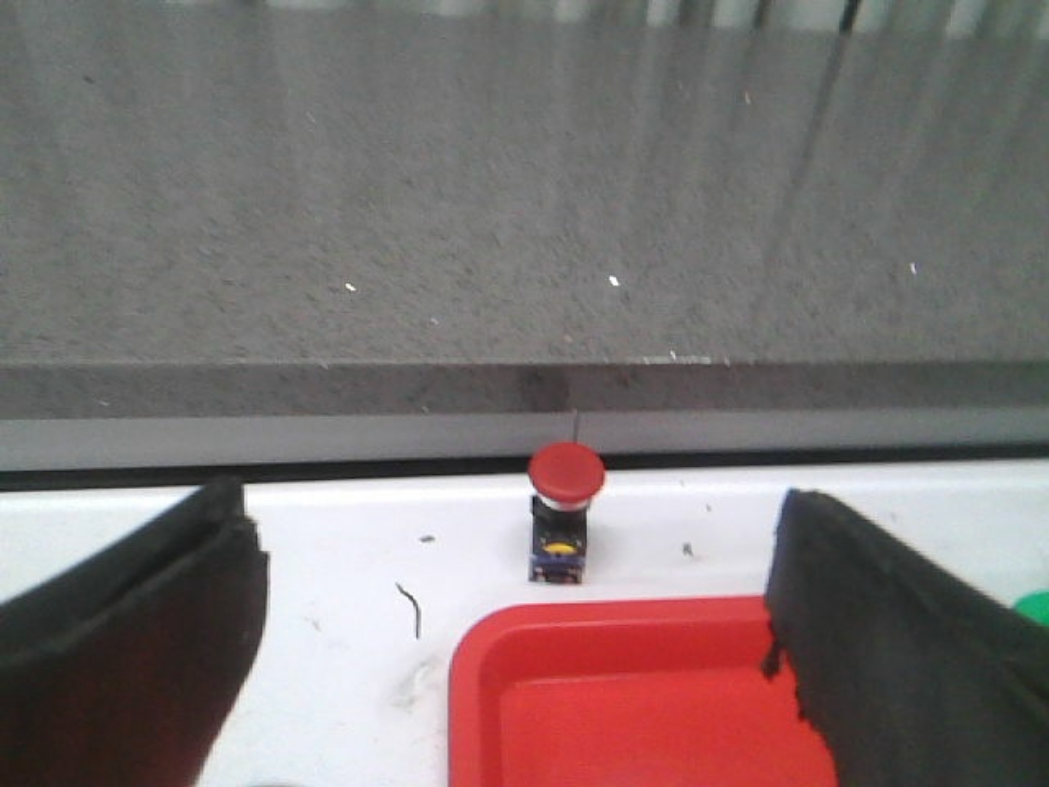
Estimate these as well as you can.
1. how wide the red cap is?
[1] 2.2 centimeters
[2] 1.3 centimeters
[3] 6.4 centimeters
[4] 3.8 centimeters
4
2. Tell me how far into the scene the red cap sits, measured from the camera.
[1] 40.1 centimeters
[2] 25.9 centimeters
1
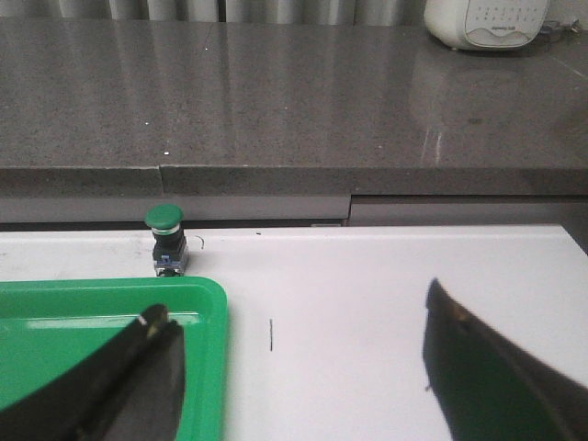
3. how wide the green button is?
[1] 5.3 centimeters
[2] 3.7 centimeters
2
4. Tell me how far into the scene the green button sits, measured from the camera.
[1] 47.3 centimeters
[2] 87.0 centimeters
1
